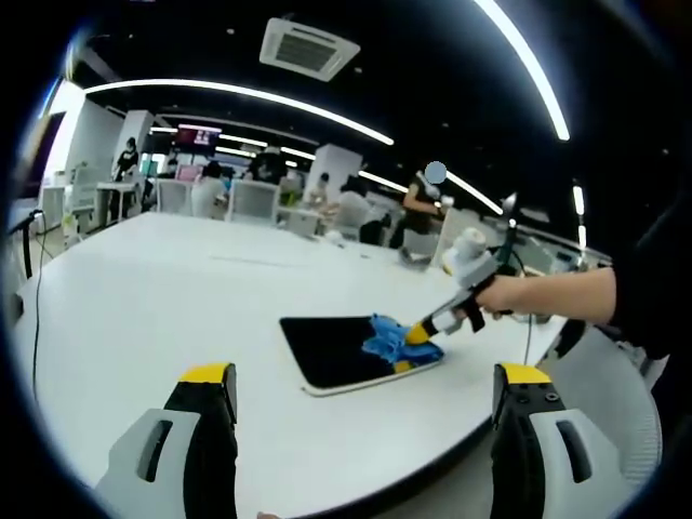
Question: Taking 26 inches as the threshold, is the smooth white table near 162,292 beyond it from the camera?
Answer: no

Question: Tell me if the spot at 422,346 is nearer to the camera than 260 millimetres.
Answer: no

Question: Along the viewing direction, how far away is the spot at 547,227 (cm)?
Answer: The z-distance from the camera to the spot at 547,227 is 335.6 centimetres.

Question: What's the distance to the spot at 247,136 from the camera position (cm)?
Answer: The spot at 247,136 sits 439.8 centimetres from the camera.

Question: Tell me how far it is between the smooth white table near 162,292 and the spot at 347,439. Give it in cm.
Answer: Measured point to point, the smooth white table near 162,292 and the spot at 347,439 are 36.4 centimetres apart.

